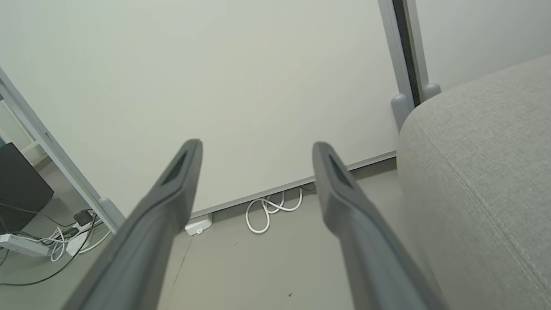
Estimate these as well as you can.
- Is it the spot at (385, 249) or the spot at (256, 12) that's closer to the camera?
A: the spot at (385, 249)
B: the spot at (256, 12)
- A
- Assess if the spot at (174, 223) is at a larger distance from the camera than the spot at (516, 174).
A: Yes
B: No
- B
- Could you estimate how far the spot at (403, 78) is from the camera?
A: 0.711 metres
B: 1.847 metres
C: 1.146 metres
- A
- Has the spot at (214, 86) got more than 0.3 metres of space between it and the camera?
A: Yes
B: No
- A
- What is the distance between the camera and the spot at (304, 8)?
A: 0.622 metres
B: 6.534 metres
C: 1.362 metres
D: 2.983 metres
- A
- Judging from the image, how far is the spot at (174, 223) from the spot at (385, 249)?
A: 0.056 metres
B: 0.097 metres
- A
